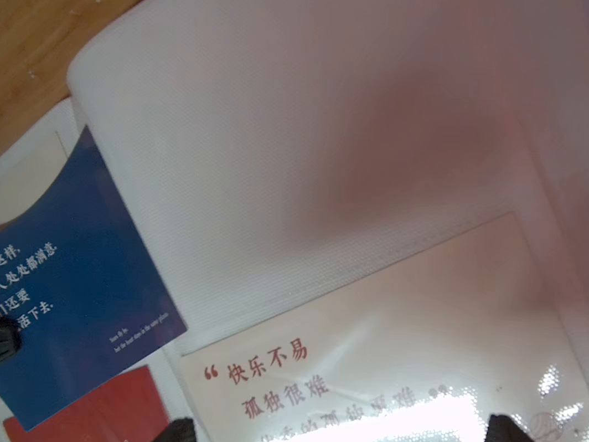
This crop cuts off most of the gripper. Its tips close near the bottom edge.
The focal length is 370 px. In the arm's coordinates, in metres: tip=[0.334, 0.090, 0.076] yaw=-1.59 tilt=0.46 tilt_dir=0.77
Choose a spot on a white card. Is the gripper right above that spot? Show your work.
White card: pixel (368, 329)
Spot straight below the gripper: (389, 351)
Error right in the picture ~ -0.008 m
Error up in the picture ~ 0.007 m
Picture right, in the arm's axes = (cos(yaw), sin(yaw)) = (cos(-1.59), sin(-1.59)) = (-0.019, -1.000)
Picture up, in the arm's axes = (-sin(yaw), cos(yaw)) = (1.000, -0.019)
Move = error right * picture right + error up * picture up = -0.008 * (-0.019, -1.000) + 0.007 * (1.000, -0.019) = (0.007, 0.008) m
New position = tip + move = (0.334, 0.090) + (0.007, 0.008) = (0.341, 0.098) m
Distance to move = sqrt(0.007**2 + 0.008**2) = 0.011 m
Lined up (within 0.02 m)? 0.011 < 0.02, so yes
